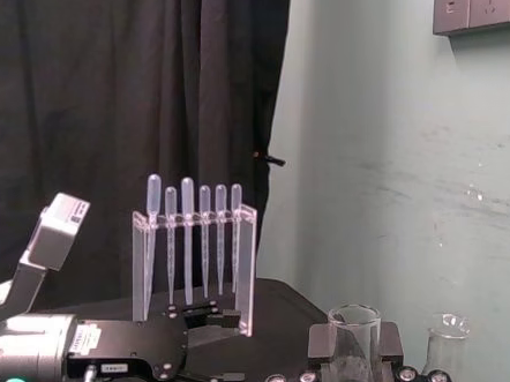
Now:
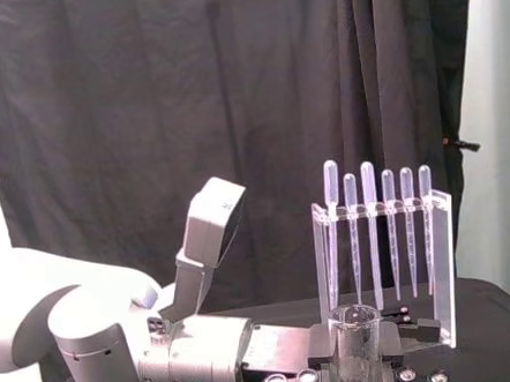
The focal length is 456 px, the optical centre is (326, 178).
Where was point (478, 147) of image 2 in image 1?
[283, 162]
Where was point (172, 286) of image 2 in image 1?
[4, 287]
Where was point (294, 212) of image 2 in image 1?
[100, 210]
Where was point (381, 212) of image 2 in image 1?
[196, 222]
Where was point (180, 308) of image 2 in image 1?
[11, 307]
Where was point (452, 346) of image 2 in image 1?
[248, 335]
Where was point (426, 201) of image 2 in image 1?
[236, 214]
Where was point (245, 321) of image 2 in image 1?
[71, 317]
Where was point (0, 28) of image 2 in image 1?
out of view
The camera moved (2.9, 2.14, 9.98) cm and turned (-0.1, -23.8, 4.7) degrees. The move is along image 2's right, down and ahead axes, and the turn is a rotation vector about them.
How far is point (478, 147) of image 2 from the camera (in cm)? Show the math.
Same point in image 1: (283, 162)
Lens distortion: small
Corrected for the turn = (283, 162) rotated by (0.1, 23.8, -4.7) degrees = (476, 156)
Shift in y = 156 − 147 = 9 px, too small to triangulate
Estimated depth ≈ 119.9 cm
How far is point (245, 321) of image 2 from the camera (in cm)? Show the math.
Same point in image 1: (71, 317)
Lens distortion: small
Corrected for the turn = (71, 317) rotated by (0.1, 23.8, -4.7) degrees = (293, 310)
Shift in x = 293 − 245 = 48 px
Pixels from centre = 293 − 326 = -33 px
Depth = (focal length × move right − pixels from centre × move ahead) / shift = (456 × 2.9 − (-33) × 9.98) / 48 = (1322.4 − (-329.34)) / 48 = 1651.74 / 48 = 34.4 cm
